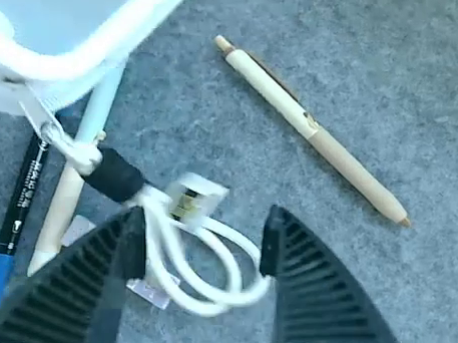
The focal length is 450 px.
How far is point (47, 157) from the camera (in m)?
0.240
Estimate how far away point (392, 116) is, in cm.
25.8
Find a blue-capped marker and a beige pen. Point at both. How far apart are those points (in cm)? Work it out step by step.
Blue-capped marker: at (14, 217), depth ~ 22.4 cm
Beige pen: at (310, 127), depth ~ 24.3 cm
Gap across the image ~ 15.8 cm
Depth gap = 24.3 - 22.4 = 1.9 cm
Straight-line distance = sqrt(gap across the image**2 + depth gap**2) = sqrt(15.8**2 + 1.9**2) = 15.9 cm
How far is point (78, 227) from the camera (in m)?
0.226
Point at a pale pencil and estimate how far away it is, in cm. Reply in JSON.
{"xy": [60, 217], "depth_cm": 22.5}
